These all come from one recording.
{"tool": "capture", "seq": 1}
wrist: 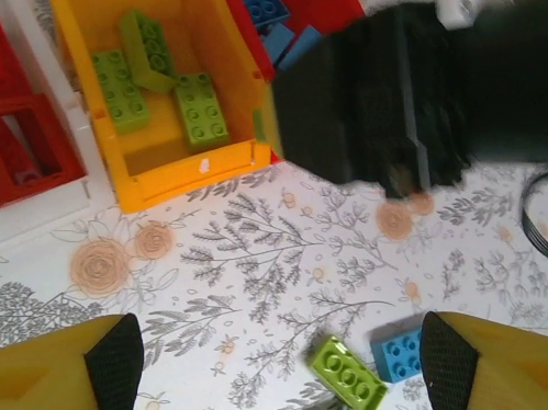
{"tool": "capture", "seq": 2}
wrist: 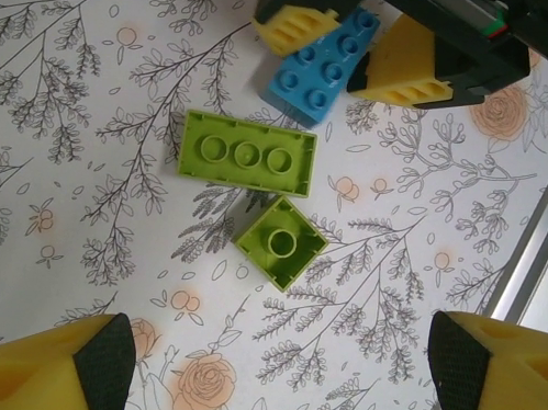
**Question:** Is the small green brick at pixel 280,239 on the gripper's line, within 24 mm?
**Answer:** No

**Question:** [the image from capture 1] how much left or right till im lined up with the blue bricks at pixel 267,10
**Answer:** Estimate: 8 mm to the left.

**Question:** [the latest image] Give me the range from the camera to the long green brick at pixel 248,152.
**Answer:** 208 mm from the camera.

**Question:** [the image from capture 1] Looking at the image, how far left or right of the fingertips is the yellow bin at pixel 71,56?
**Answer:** Best guess: 130 mm to the left.

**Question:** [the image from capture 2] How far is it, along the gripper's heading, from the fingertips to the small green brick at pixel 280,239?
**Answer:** About 98 mm.

